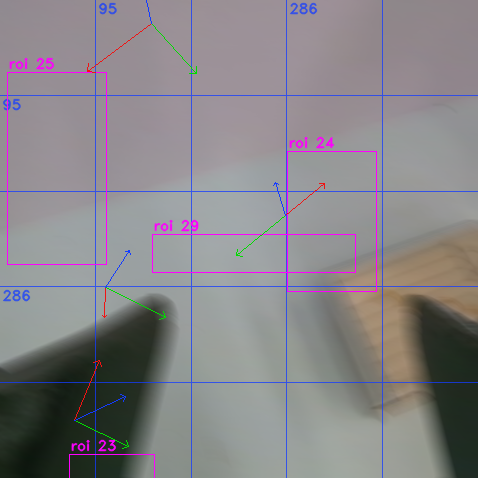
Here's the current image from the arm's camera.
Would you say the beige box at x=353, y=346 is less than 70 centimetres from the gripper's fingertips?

Yes

